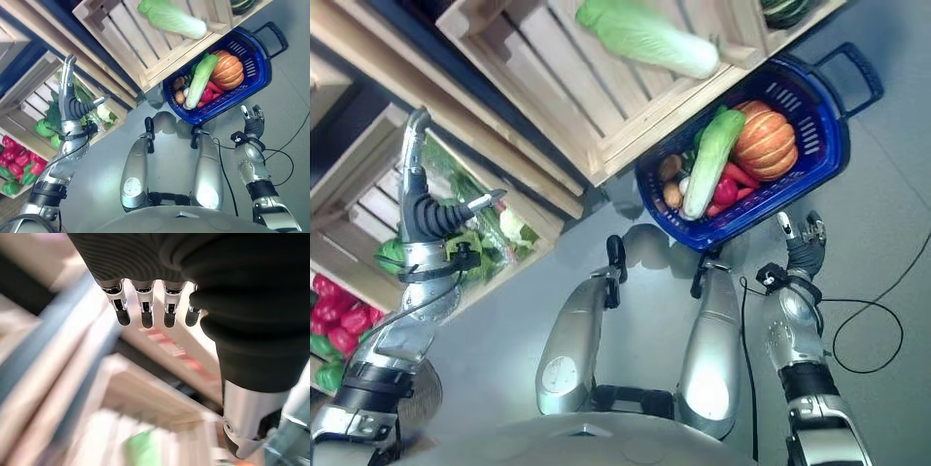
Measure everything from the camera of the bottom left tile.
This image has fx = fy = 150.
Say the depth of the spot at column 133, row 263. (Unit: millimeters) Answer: Estimated at 70 mm.
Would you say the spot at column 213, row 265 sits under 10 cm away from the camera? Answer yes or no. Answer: yes
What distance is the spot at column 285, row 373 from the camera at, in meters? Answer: Its depth is about 0.059 m.
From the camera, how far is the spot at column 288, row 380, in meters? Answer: Depth: 0.060 m.
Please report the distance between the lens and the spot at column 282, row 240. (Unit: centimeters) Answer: 3.7 cm from the camera.
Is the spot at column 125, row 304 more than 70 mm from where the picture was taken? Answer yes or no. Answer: yes
